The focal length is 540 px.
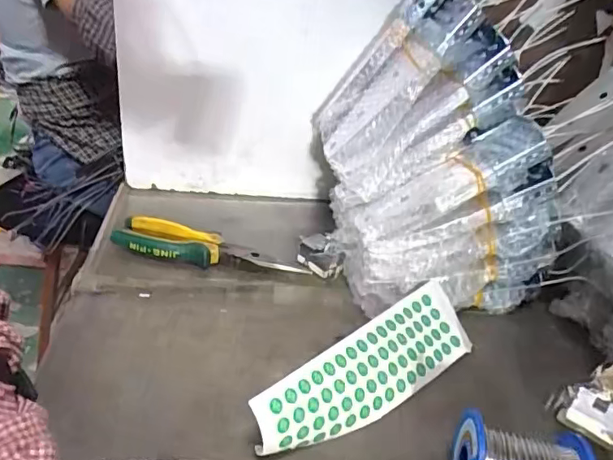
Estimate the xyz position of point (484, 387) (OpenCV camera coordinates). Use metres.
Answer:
(0.137, 0.122, 0.438)

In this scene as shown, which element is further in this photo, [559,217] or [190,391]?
[559,217]

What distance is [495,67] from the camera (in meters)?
0.476

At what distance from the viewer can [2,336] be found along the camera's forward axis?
305 mm

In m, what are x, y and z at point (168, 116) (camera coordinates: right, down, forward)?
(-0.159, -0.130, 0.606)

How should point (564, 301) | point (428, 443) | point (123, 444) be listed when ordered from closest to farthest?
point (123, 444) < point (428, 443) < point (564, 301)

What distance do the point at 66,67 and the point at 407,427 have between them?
90.7 centimetres

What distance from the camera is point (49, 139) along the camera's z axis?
40.99 inches

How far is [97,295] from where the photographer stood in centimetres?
45.9

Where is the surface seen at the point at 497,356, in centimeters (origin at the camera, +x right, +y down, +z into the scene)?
(15.6, 10.5, 46.9)

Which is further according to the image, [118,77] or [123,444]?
[118,77]

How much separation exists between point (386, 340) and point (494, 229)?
14.0 centimetres

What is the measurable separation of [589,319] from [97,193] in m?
0.557

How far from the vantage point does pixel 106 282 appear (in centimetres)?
47.6

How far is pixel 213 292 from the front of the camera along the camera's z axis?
0.485 meters

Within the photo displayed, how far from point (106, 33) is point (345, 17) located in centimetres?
38.3

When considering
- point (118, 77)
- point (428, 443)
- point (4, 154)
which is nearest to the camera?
point (428, 443)

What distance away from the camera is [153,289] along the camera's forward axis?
0.475m

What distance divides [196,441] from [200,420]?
1.6 centimetres

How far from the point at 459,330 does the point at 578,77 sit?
31.0cm

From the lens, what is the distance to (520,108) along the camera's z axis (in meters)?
0.494

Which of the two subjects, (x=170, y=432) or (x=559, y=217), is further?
(x=559, y=217)

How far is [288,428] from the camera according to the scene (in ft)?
1.104
